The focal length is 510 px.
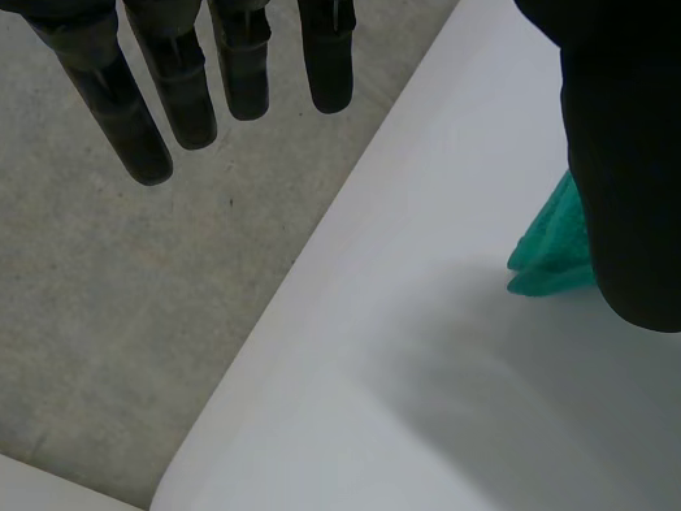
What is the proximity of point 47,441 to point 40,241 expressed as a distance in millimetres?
221

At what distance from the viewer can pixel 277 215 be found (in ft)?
1.98

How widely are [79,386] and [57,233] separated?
17.0 cm

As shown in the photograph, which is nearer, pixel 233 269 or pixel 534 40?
pixel 534 40

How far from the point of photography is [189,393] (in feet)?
1.94

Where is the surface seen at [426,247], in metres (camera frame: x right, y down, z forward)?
(0.061, -0.005, 0.363)

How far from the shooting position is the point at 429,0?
2.097ft

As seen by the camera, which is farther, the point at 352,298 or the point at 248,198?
the point at 248,198

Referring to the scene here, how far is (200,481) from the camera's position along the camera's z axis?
1.568ft

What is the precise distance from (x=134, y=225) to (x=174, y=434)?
0.816 feet

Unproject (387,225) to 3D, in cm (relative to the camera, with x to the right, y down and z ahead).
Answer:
(4.1, -2.5, 44.1)

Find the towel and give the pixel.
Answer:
(546, 247)

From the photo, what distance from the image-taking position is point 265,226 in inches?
23.67

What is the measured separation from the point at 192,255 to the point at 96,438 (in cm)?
23.4

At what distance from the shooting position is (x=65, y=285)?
0.54m

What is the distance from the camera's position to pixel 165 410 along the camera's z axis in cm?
58.5

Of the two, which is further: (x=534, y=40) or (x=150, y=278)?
(x=150, y=278)

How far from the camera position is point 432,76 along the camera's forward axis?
1.858 ft
